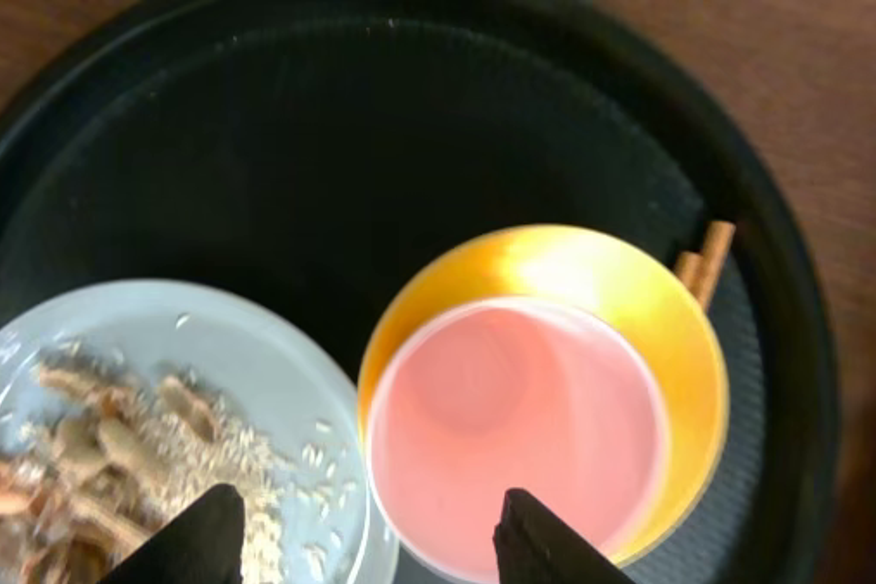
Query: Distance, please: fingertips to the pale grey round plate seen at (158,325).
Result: 0.158 m
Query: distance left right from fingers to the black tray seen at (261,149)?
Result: left 0.043 m
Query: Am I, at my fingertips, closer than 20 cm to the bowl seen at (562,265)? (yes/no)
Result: yes
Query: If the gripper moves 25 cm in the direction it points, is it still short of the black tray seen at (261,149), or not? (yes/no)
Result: no
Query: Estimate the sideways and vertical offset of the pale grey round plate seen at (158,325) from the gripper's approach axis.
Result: left 0.085 m and down 0.029 m
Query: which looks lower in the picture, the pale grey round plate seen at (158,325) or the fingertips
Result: the fingertips
